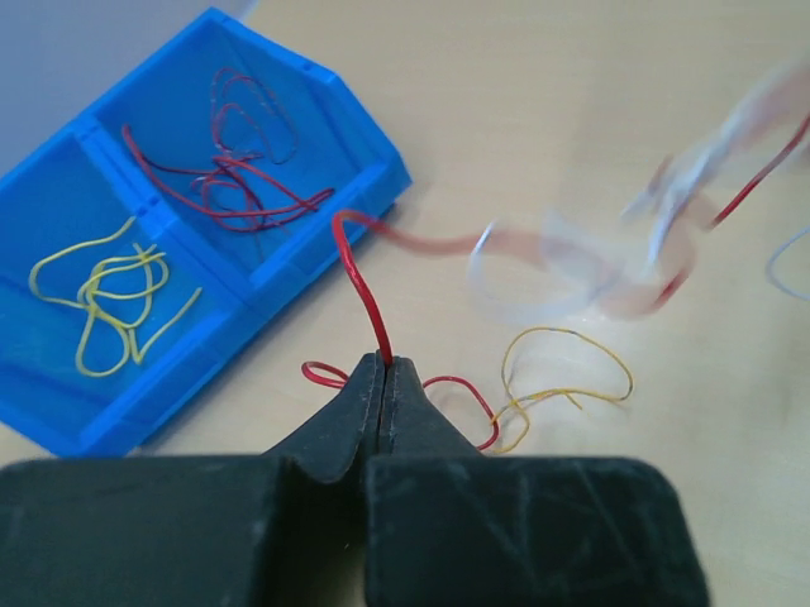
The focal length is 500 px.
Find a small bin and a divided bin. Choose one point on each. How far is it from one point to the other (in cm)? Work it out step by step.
Small bin: pixel (308, 119), depth ~ 41.3 cm
Divided bin: pixel (80, 186), depth ~ 42.9 cm
Offset across the image ~ 21.0 cm
Depth offset = 42.9 - 41.3 = 1.6 cm
Straight-line distance = sqrt(offset across the image**2 + depth offset**2) = sqrt(21.0**2 + 1.6**2) = 21.1 cm
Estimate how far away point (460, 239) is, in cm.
37.2
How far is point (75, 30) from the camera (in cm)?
48.5
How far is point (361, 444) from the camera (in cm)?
8.1
